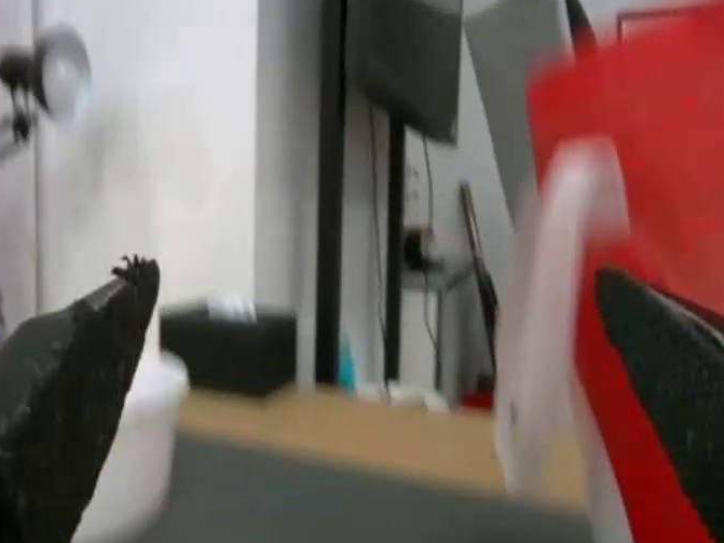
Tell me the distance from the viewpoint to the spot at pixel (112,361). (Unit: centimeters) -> 10.2 centimeters.
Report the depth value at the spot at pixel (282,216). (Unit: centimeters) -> 105.8 centimeters.
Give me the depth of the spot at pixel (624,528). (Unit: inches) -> 9.1 inches.
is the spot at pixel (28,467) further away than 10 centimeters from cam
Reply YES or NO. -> NO.
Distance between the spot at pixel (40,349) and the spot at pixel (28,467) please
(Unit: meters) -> 0.018 meters.
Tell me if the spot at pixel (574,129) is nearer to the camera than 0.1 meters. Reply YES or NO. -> NO.
